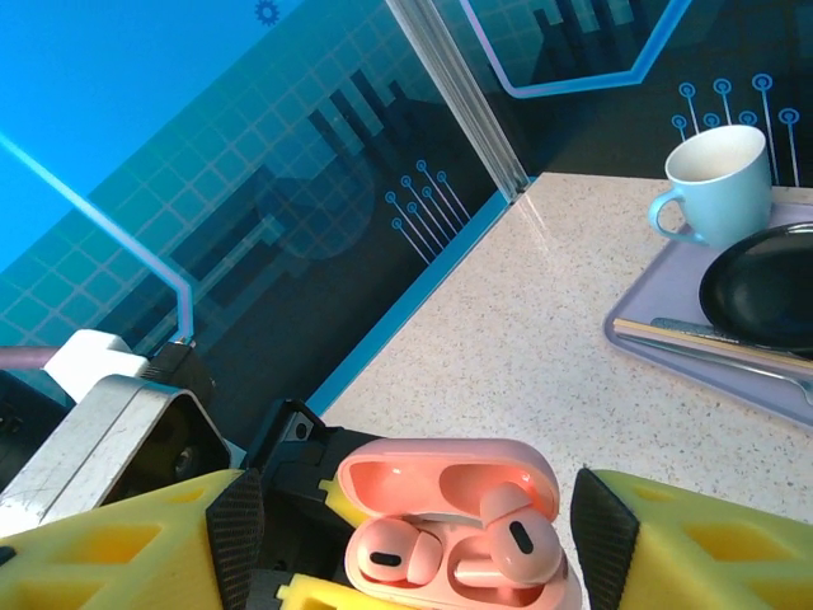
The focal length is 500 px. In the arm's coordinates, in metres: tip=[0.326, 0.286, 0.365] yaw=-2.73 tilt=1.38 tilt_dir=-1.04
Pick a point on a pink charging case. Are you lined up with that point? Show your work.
Pink charging case: at (430, 483)
Where the gripper would land, going straight down: (503, 569)
Gap right in the picture ≈ -0.013 m
Gap up in the picture ≈ 0.020 m
Picture right, in the arm's axes = (cos(yaw), sin(yaw)) = (cos(-2.73), sin(-2.73)) = (-0.916, -0.400)
Picture up, in the arm's axes = (-sin(yaw), cos(yaw)) = (0.400, -0.916)
Move = gap right × picture right + gap up × picture up = -0.013 × (-0.916, -0.400) + 0.020 × (0.400, -0.916) = (0.020, -0.013) m
Target = tip + move = (0.326, 0.286) + (0.020, -0.013) = (0.346, 0.273) m
Length of the move = √(0.020² + (-0.013)²) = 0.024 m
Lined up (within 0.02 m)? 0.024 ≥ 0.02, so no
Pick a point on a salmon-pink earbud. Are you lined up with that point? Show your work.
Salmon-pink earbud: at (396, 552)
Where the gripper would land, going straight down: (503, 569)
Gap right in the picture ≈ -0.029 m
Gap up in the picture ≈ 0.011 m
Picture right, in the arm's axes = (cos(yaw), sin(yaw)) = (cos(-2.73), sin(-2.73)) = (-0.916, -0.400)
Picture up, in the arm's axes = (-sin(yaw), cos(yaw)) = (0.400, -0.916)
Move = gap right × picture right + gap up × picture up = -0.029 × (-0.916, -0.400) + 0.011 × (0.400, -0.916) = (0.031, 0.002) m
Target = tip + move = (0.326, 0.286) + (0.031, 0.002) = (0.357, 0.288) m
Length of the move = √(0.031² + 0.002²) = 0.031 m
Lined up (within 0.02 m)? 0.031 ≥ 0.02, so no
